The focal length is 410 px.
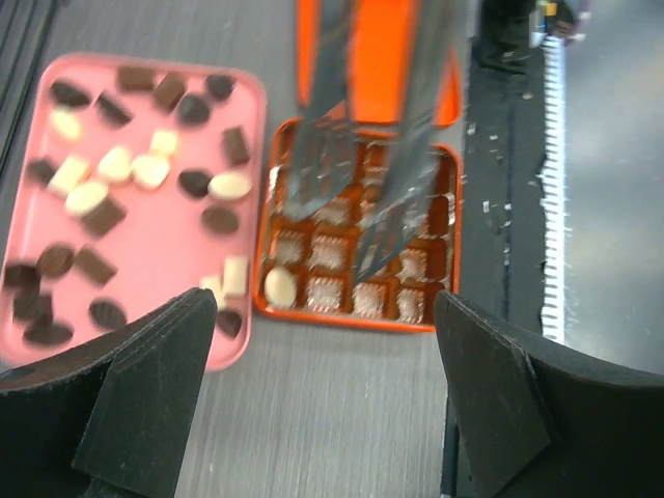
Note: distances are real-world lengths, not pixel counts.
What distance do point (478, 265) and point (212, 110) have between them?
0.329 m

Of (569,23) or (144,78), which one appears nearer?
(144,78)

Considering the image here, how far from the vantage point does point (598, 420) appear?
0.199 feet

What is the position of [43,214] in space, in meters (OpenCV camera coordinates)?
(-0.274, -0.035, 0.381)

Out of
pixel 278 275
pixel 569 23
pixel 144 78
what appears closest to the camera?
pixel 278 275

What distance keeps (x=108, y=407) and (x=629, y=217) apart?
0.573 m

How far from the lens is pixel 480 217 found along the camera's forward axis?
0.454 meters

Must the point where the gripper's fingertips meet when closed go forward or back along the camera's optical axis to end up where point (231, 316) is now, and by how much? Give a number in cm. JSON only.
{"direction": "forward", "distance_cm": 22.6}

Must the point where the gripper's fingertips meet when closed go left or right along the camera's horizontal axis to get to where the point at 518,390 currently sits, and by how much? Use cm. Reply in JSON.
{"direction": "right", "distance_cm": 4.3}

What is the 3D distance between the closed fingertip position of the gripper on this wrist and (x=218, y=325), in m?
0.254

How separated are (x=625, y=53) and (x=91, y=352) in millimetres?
694

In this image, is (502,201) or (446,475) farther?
(502,201)

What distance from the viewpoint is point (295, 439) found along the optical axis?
1.230 feet

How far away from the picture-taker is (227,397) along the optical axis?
1.227ft

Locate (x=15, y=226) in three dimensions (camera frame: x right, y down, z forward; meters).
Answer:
(-0.290, -0.022, 0.367)

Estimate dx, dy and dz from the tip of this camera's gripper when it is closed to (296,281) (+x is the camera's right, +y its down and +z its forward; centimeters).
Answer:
(-3.2, 1.1, 24.5)

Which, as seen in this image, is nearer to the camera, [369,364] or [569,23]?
[369,364]

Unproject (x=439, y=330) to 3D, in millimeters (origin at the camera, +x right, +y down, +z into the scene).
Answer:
(38, 28, 146)

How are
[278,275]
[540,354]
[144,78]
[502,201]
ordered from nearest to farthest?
[540,354]
[278,275]
[144,78]
[502,201]

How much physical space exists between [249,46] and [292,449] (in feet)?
1.396

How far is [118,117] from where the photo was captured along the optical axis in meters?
0.406

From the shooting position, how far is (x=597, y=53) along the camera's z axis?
532 millimetres

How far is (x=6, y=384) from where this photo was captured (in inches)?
2.57

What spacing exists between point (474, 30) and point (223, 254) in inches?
16.47

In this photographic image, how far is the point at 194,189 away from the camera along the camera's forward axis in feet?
1.307

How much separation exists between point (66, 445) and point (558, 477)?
0.085m

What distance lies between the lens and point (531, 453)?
0.264ft
